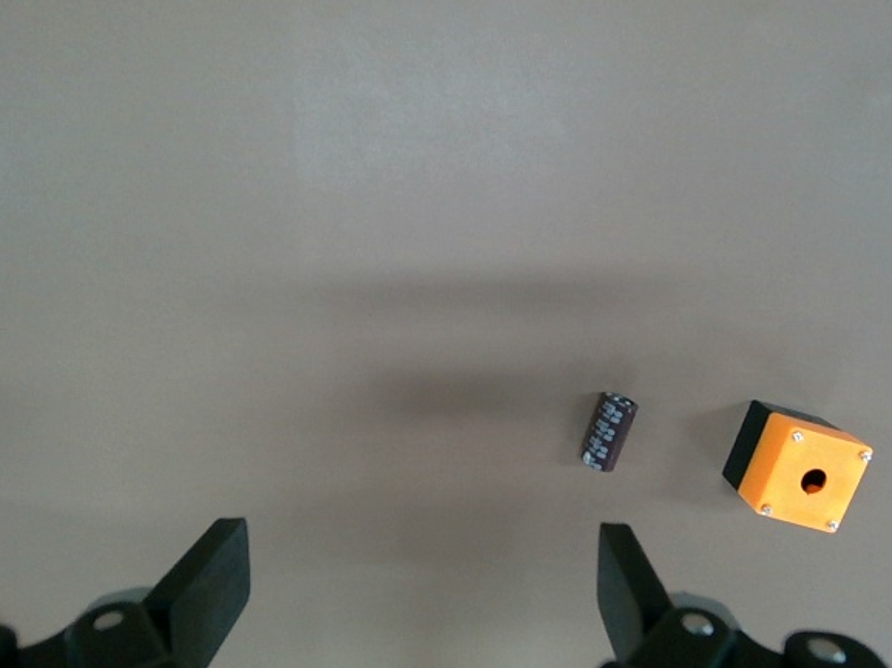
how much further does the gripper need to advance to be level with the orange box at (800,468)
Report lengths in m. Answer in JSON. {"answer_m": 0.291}
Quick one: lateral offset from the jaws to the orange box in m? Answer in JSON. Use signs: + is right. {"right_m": 0.275}
